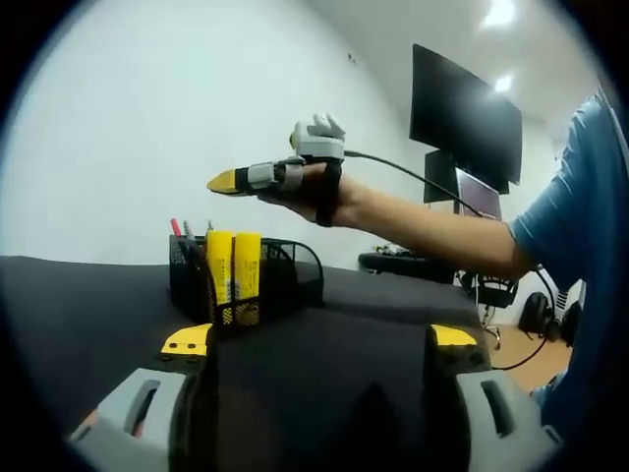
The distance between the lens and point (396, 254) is 1.444 m.
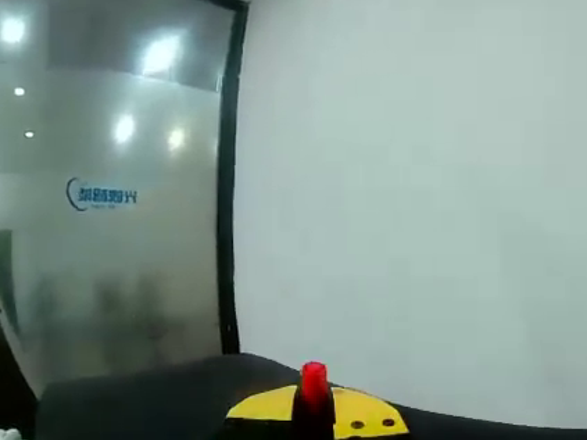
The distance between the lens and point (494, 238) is 0.406 m.
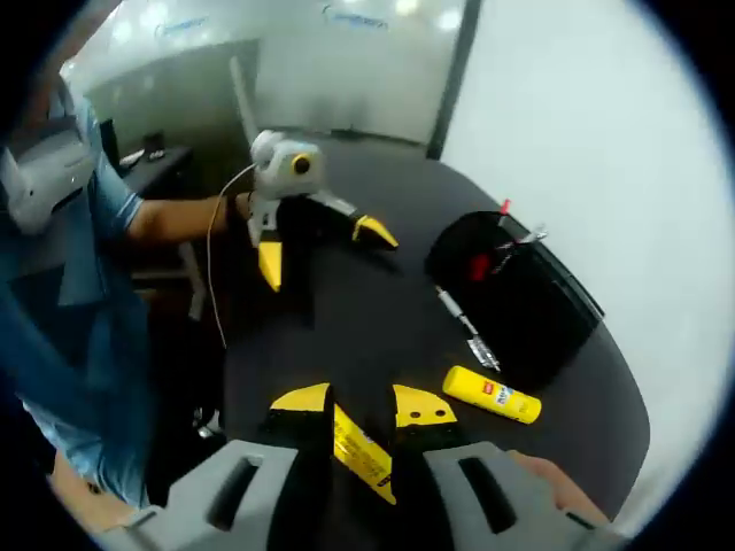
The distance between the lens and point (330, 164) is 0.619 m.
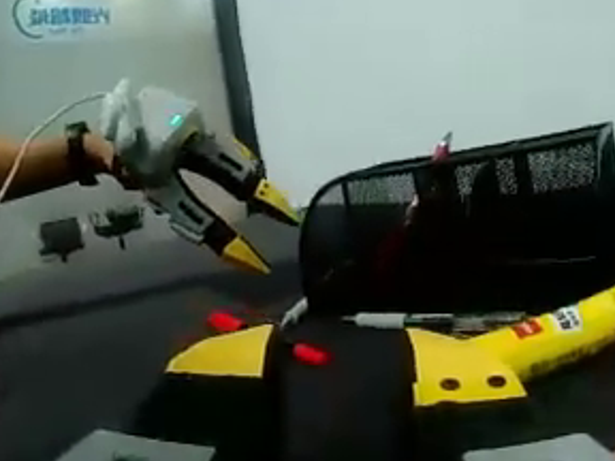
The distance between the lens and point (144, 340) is 0.361 m.
